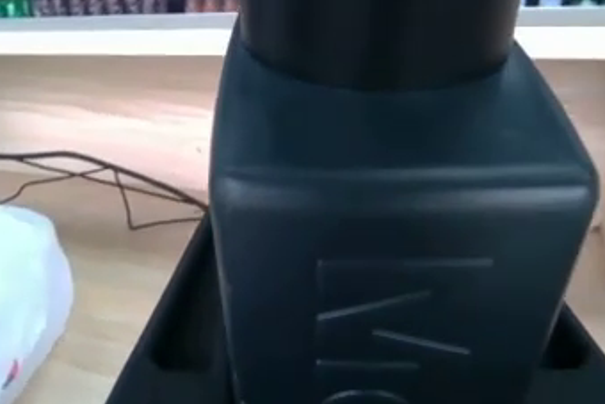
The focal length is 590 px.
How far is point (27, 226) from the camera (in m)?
0.36
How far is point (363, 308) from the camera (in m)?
0.06
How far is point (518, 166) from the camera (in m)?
0.05
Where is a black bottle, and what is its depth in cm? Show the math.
Pixel: (404, 173)
Edge pixels: (210, 186), (596, 186)
Apparent size = 596 - 210 = 386 px
True size: about 3.6 cm
Depth = focal length * true size / apparent size = 590 * 3.6 / 386 = 5.5 cm
